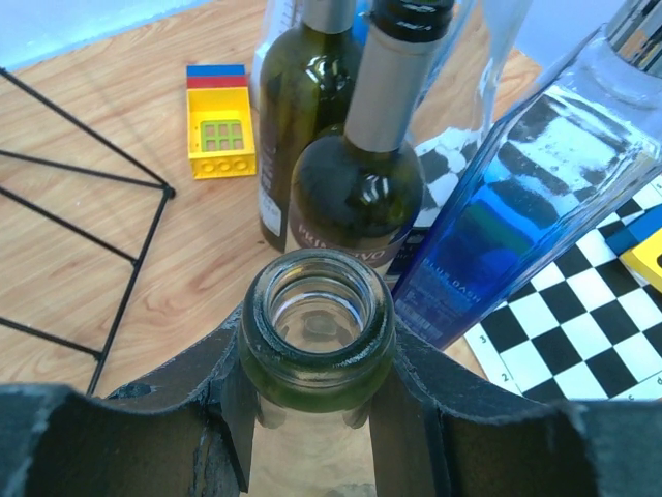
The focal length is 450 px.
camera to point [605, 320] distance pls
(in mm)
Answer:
Looks like 435 mm.
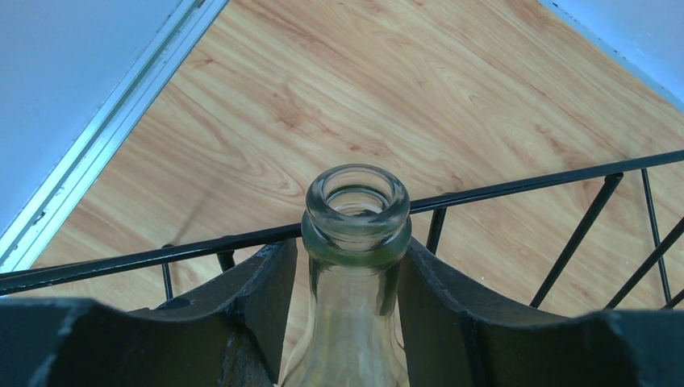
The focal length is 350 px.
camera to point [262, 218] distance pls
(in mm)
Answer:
Looks like 322 mm.
